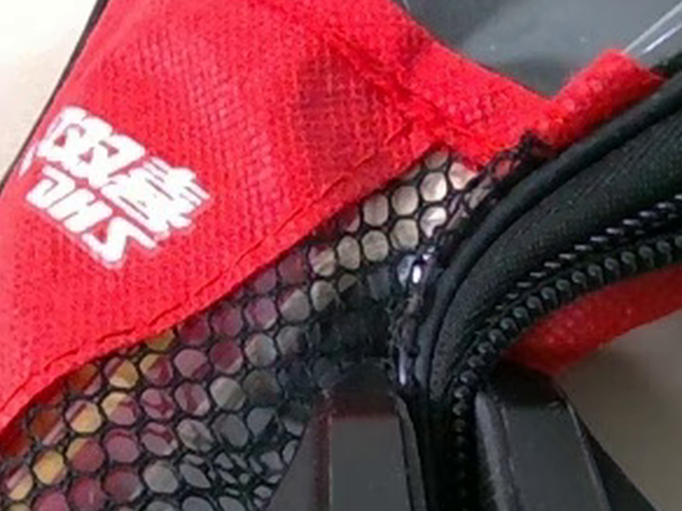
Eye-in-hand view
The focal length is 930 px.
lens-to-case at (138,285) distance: 103 mm
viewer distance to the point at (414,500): 69 mm
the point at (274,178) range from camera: 103 mm
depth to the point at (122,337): 102 mm
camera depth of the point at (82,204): 106 mm
